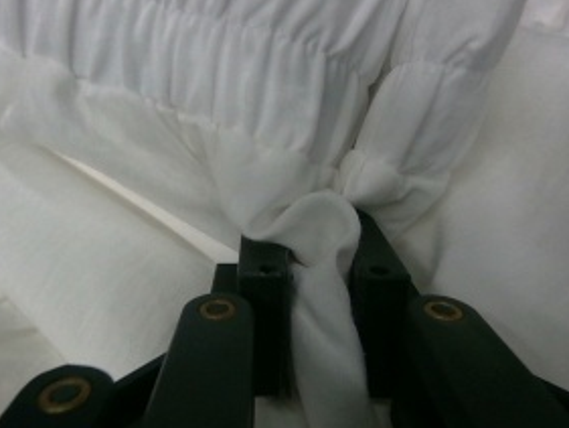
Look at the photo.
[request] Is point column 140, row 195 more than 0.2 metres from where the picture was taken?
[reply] no
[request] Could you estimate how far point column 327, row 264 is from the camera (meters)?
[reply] approximately 0.084 metres
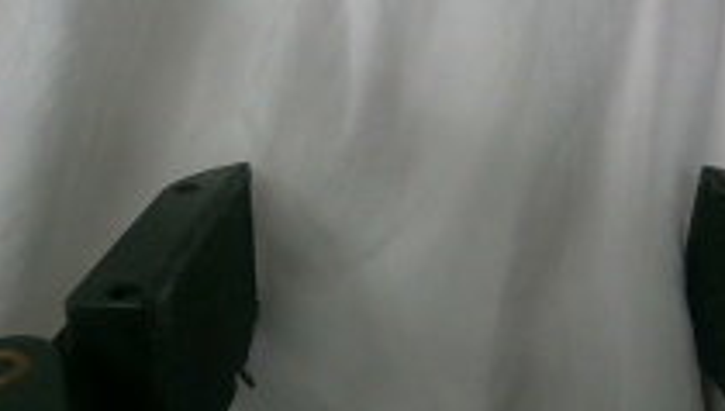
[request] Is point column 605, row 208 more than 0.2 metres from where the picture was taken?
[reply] no
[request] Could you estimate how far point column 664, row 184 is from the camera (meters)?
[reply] approximately 0.105 metres
